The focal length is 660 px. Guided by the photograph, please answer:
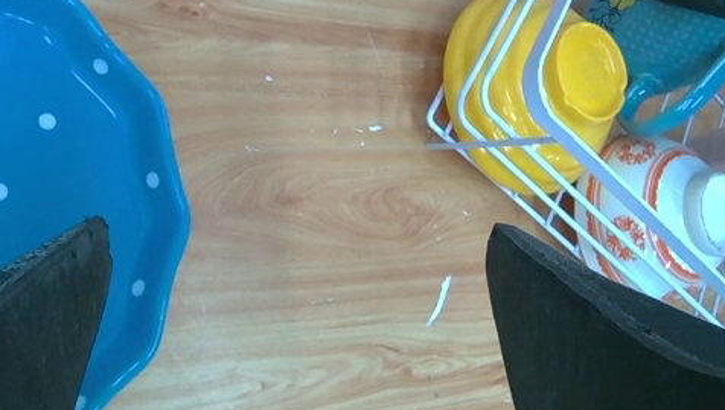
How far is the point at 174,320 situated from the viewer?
30.5cm

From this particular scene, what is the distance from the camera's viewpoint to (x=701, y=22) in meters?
0.384

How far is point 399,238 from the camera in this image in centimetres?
38.0

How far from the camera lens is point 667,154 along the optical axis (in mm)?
414

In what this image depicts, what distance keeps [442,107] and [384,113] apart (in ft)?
0.128

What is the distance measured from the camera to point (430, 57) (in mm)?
405

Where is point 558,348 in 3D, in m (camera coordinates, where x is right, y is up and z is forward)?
(0.032, -0.023, 0.114)

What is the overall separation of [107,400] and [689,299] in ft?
1.122

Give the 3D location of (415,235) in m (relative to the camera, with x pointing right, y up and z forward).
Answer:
(0.029, -0.017, 0.386)

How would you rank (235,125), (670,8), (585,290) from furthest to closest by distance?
(670,8) > (235,125) > (585,290)

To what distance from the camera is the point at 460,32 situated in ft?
1.219

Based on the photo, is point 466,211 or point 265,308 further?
point 466,211

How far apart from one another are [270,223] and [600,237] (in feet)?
0.665

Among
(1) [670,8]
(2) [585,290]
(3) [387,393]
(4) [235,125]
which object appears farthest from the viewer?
(1) [670,8]

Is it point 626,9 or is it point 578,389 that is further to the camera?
point 626,9

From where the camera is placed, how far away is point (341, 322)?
355 mm

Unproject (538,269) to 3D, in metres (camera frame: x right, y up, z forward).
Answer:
(0.031, -0.011, 0.121)

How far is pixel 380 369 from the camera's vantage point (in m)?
0.366

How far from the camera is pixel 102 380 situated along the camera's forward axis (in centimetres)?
23.5

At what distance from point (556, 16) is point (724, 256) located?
0.642 ft

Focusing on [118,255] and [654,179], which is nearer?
[118,255]

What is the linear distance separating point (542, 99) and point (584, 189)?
155 millimetres

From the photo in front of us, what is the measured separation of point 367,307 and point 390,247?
0.036 m
